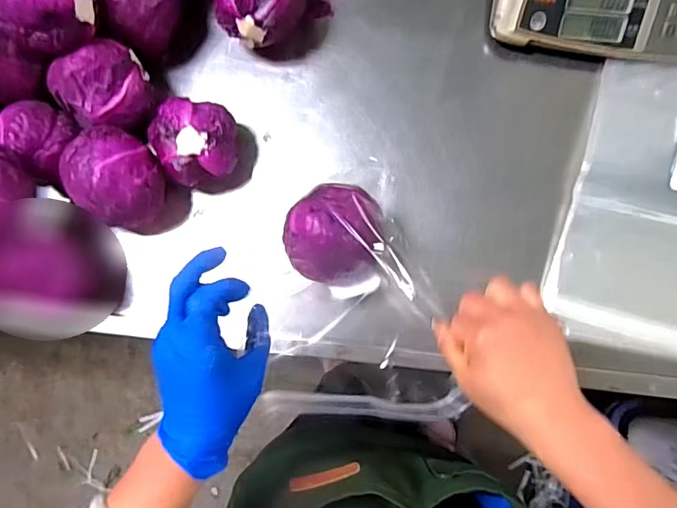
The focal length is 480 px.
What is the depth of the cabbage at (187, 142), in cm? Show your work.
Edges: (148, 142), (238, 142)
Physical size ≈ 11.2 cm
Size in pixels = 238 − 148 = 90 px
Distance from the camera = focal length × physical size ÷ size in pixels = 480 × 11.2 ÷ 90 = 59.7 cm
